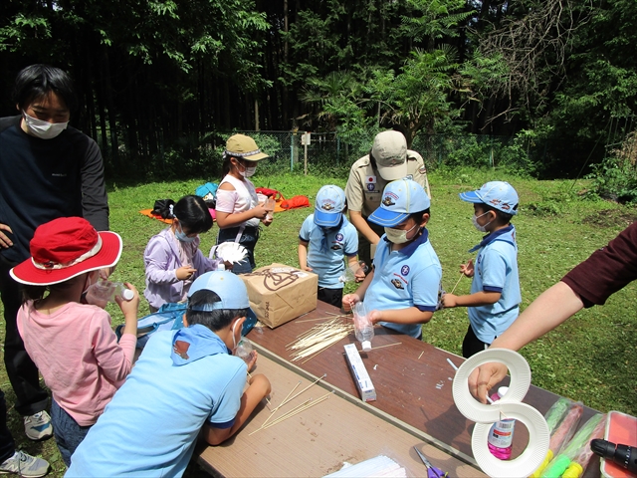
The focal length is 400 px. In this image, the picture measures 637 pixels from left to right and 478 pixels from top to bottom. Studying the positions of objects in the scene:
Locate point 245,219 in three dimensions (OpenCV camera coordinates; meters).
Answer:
(-0.67, -0.18, 3.65)

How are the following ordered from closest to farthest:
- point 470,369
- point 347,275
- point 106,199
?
point 470,369
point 106,199
point 347,275

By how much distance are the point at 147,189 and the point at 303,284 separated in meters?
12.0

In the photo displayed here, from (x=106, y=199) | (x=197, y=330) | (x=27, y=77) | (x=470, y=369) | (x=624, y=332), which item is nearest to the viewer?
(x=470, y=369)

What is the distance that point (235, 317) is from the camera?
6.31ft

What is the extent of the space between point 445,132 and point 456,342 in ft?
56.1

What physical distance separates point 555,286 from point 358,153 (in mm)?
16543

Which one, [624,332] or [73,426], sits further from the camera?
[624,332]

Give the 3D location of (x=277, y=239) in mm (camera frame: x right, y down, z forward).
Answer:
(-868, 10, 8336)

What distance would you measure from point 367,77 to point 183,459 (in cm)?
2167

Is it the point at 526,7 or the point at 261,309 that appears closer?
the point at 261,309

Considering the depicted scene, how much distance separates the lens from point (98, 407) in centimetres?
200

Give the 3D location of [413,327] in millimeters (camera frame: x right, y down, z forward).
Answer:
(650, 602, 2711)

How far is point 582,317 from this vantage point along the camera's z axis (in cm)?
510

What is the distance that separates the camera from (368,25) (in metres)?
21.7

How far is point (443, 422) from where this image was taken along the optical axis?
182 centimetres

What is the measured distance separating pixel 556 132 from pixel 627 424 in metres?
21.1

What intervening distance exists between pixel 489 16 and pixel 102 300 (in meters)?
28.8

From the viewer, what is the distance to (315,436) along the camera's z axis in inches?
69.8

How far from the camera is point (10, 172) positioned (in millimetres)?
2482

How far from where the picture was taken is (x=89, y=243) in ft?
6.48

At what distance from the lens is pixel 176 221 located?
3.02 m

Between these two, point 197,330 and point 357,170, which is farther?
point 357,170
